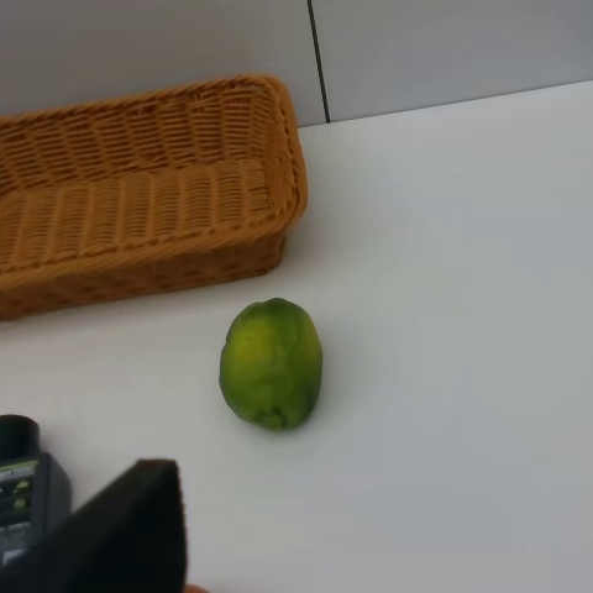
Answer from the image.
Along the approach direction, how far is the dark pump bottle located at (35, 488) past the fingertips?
It's 234 millimetres.
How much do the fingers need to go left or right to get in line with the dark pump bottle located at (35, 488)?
Looks like 193 millimetres to the left.
